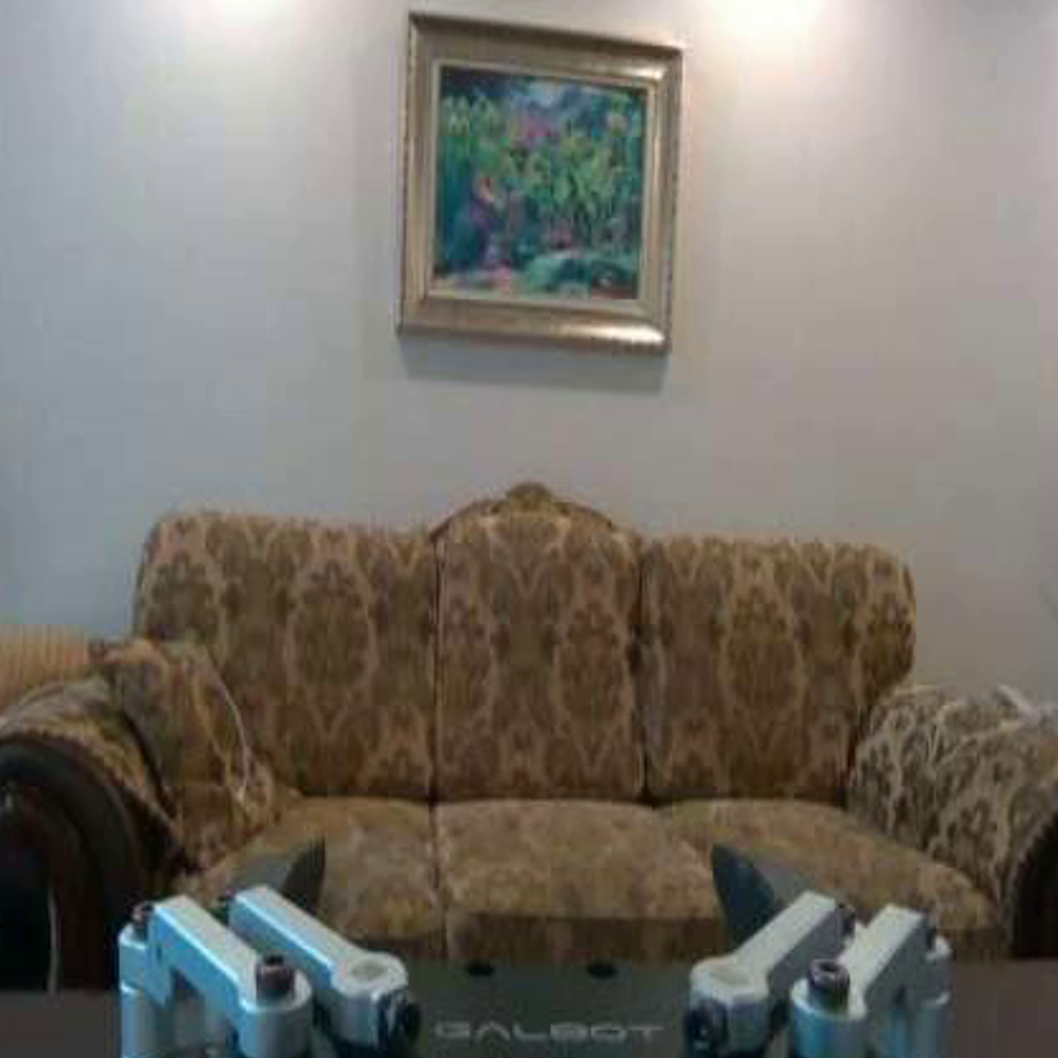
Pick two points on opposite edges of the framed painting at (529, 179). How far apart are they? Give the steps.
Actual span ≈ 75.6 cm
Endpoints: (404, 173), (675, 187)
Apparent span = sqrt((675 - 404)^2 + (187 - 173)^2) = 271 px
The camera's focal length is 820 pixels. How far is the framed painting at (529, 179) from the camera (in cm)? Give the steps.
Distance from the camera = focal length * actual span / apparent span = 820 * 75.6 / 271 = 228.8 cm
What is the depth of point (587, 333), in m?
2.31
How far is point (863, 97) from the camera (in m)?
2.38
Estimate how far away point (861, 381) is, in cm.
240.9
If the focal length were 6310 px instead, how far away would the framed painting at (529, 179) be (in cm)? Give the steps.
Distance from the camera = focal length * actual span / apparent span = 6310 * 75.6 / 271 = 1760.3 cm
